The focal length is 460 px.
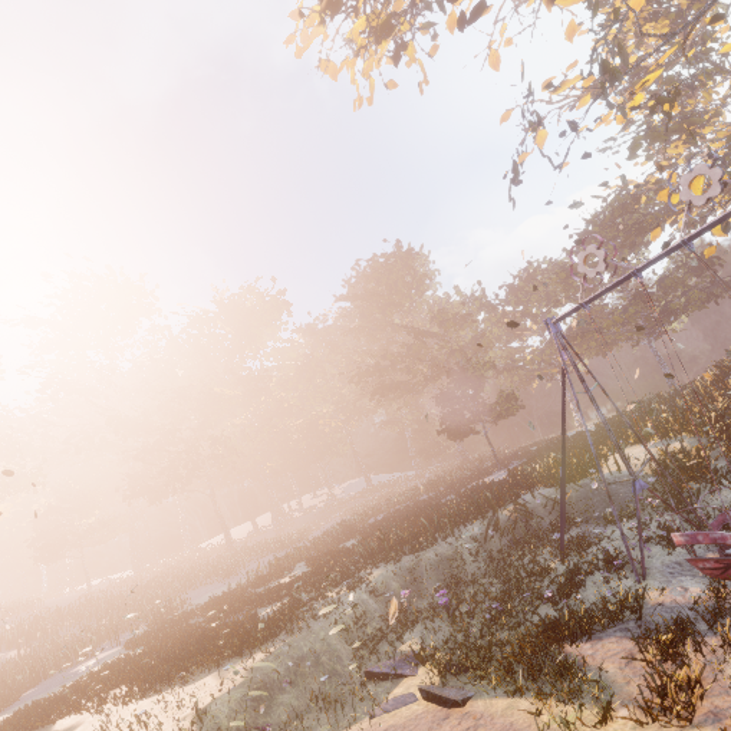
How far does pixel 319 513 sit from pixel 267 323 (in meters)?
33.1

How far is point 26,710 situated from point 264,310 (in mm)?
57137

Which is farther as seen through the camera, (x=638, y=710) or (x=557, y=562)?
(x=557, y=562)

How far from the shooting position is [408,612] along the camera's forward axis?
1366 centimetres

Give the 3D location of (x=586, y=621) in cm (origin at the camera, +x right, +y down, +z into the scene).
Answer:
(435, 506, 909)

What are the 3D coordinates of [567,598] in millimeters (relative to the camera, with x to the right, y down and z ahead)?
(4651, 5376, 10605)

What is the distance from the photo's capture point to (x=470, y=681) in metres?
8.73

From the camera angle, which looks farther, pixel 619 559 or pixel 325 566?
pixel 325 566

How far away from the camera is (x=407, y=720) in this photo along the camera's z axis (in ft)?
27.4

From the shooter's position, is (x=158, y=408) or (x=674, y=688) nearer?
(x=674, y=688)

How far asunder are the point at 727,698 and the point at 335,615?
9.75 meters

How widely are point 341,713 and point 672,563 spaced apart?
313 inches

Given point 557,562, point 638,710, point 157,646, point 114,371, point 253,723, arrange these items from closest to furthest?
1. point 638,710
2. point 253,723
3. point 557,562
4. point 157,646
5. point 114,371

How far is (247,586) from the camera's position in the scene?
2750cm

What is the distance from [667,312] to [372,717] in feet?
143

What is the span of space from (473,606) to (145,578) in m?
56.2

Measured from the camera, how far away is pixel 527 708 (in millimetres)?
7280

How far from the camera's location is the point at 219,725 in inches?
378

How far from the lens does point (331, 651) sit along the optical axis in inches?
467

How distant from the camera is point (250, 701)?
416 inches

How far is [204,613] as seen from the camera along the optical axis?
2510 cm

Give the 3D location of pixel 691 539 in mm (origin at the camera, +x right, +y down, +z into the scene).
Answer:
(5911, 3168, 8398)

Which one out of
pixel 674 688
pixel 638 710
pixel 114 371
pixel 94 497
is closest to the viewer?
pixel 674 688
